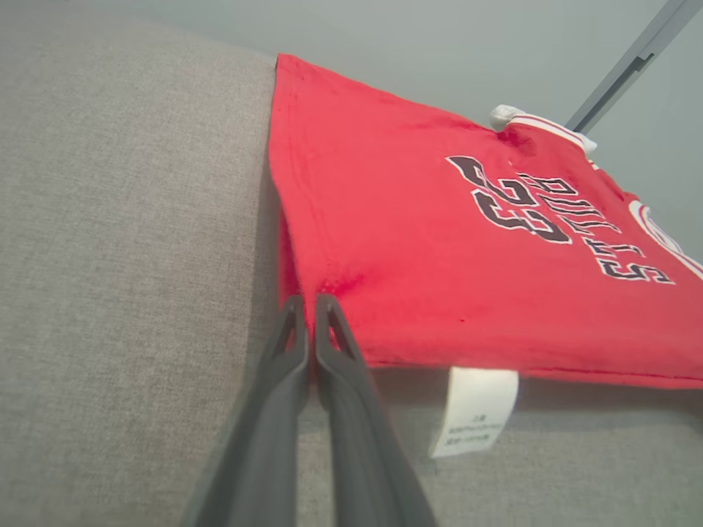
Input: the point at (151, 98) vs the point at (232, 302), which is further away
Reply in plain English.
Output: The farther one is the point at (151, 98).
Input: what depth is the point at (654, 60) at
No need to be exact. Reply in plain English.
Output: It's roughly 70 cm from the lens.
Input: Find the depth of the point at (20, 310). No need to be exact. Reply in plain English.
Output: Roughly 12 cm from the viewpoint.
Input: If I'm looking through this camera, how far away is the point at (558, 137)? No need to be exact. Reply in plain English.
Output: That's 39 cm.
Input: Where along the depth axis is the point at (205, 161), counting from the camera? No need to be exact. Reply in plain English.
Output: Roughly 20 cm from the viewpoint.
